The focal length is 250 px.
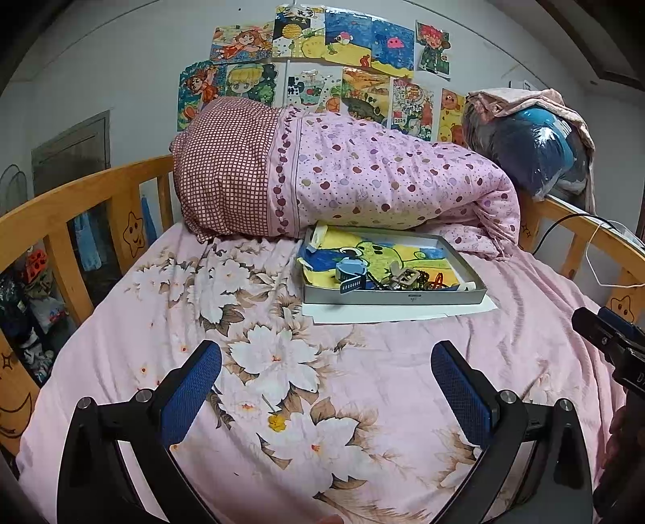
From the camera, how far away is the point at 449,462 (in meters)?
0.17

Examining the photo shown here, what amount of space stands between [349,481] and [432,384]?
16.1cm

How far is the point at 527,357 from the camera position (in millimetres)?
281

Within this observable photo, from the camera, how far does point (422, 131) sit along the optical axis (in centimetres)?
114.9

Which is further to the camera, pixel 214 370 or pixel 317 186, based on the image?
pixel 317 186

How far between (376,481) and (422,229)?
23.40 inches

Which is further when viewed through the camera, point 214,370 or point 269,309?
point 269,309

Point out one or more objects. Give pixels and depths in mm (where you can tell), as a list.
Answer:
- grey tray (394, 299): 400 mm
- blue watch (351, 274)
- flowered pink bedsheet (250, 363): 279 mm
- rolled pink quilt (362, 181): 502 mm
- jewelry (406, 279): 414 mm
- cartoon drawing (386, 254): 561 mm

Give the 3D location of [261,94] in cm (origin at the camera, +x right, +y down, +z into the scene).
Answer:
(-29.8, -84.5, 93.6)

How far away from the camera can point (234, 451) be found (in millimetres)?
177

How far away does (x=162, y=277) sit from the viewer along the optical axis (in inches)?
14.30

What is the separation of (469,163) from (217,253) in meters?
0.65

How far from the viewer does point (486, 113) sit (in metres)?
0.58

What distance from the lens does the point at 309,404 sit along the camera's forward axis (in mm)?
237

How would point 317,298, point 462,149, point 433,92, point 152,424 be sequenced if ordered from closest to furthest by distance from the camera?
point 152,424 → point 317,298 → point 462,149 → point 433,92

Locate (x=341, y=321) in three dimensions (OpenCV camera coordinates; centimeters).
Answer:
(2.6, 7.5, 36.5)

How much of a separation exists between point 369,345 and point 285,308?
0.438 ft

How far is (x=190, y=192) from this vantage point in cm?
49.8
